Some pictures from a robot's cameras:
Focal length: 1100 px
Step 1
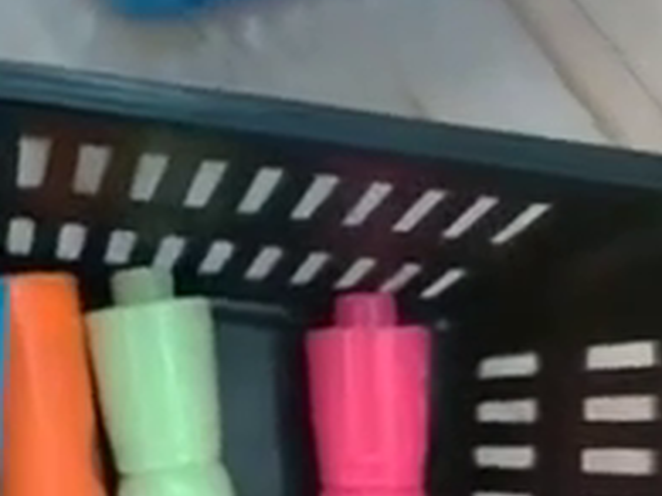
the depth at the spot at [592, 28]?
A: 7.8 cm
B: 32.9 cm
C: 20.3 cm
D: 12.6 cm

C

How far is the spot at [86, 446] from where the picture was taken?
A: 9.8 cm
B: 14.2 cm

B

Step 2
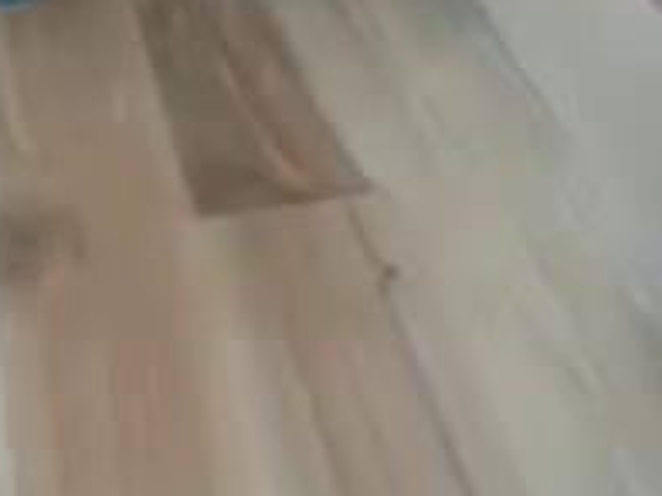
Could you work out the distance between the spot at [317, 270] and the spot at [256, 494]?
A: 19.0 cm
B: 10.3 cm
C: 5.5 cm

C

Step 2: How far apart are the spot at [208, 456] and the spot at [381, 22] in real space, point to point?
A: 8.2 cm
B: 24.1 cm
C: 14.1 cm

C

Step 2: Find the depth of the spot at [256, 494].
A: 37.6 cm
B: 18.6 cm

B

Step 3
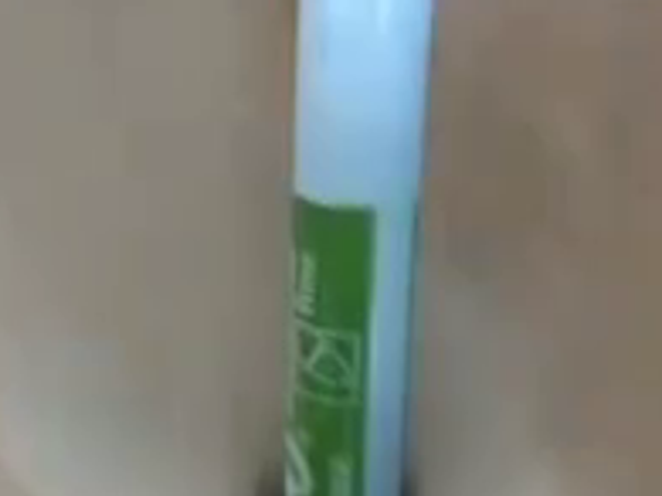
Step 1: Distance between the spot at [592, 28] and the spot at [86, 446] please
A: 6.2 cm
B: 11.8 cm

B

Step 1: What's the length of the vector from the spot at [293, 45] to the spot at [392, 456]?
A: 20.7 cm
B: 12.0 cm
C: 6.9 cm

C

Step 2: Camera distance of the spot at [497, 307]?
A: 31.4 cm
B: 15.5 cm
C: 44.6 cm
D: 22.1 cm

D

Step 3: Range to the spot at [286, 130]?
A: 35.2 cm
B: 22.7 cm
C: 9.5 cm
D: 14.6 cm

C

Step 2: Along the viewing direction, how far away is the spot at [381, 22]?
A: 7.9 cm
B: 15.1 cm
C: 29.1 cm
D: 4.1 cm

C

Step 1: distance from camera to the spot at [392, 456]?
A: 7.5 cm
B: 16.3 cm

B

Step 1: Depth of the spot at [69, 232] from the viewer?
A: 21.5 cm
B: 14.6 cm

B

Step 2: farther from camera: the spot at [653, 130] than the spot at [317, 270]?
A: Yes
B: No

A

